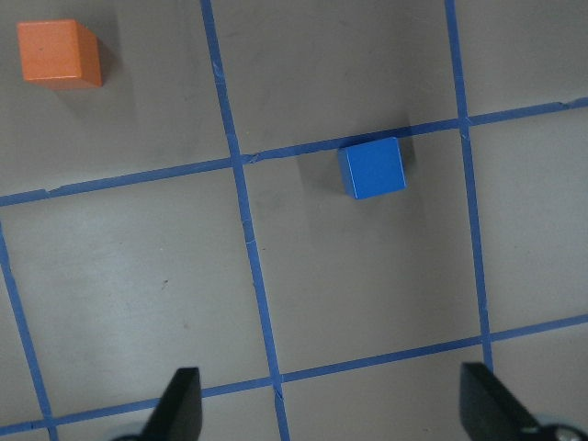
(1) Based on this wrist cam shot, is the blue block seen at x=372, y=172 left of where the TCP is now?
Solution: no
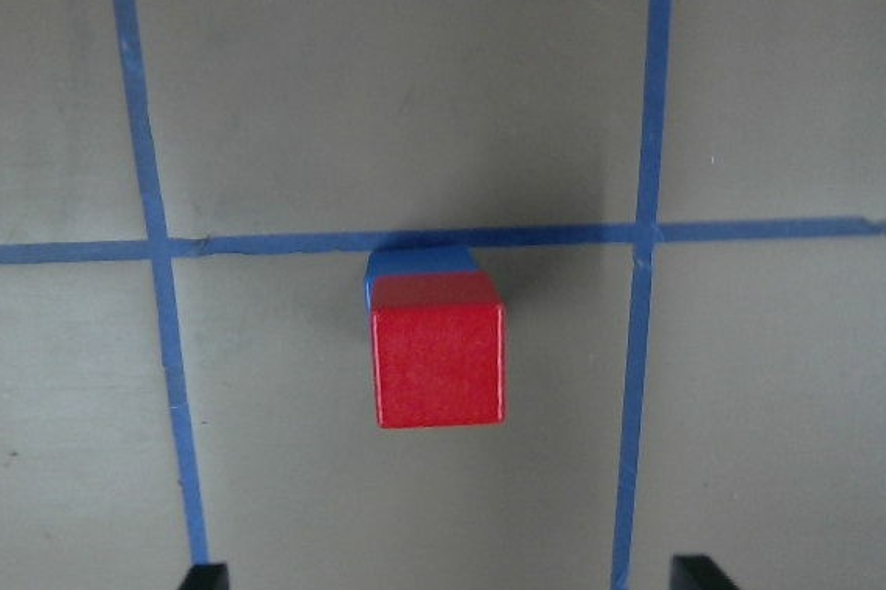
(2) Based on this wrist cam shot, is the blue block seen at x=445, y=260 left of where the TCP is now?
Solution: no
